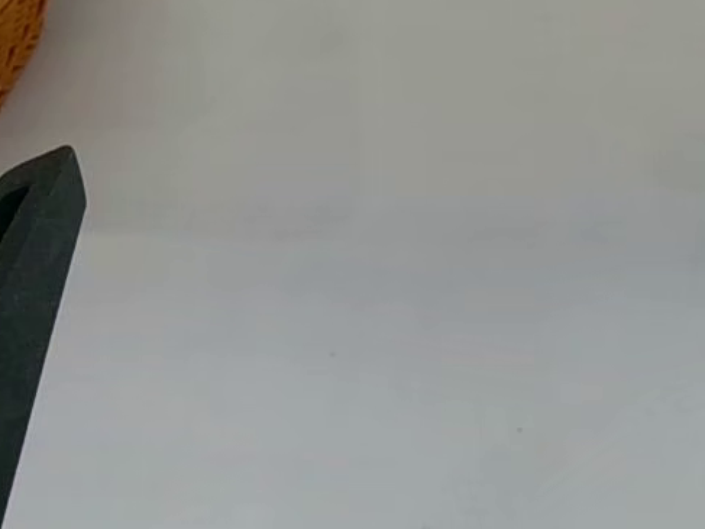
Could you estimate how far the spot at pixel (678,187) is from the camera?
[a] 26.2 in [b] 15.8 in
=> [b] 15.8 in
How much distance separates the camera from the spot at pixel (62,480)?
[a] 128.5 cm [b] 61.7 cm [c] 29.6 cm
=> [c] 29.6 cm
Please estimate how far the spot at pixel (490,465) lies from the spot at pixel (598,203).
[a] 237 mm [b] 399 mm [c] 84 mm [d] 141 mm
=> [d] 141 mm
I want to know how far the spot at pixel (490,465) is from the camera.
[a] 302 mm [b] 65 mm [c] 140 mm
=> [a] 302 mm
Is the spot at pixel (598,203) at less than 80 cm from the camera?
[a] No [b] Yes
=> [b] Yes
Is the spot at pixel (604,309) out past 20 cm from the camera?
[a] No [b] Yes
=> [b] Yes
